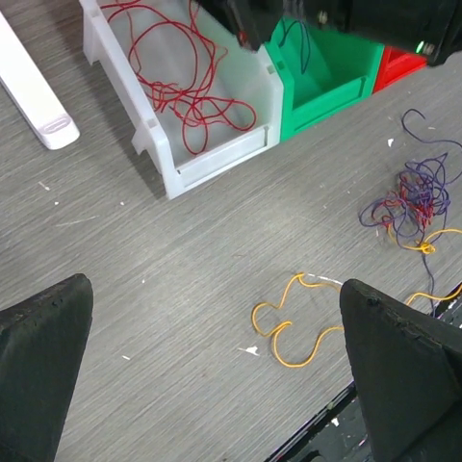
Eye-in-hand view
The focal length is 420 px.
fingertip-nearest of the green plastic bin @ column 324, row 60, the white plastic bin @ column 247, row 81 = white plastic bin
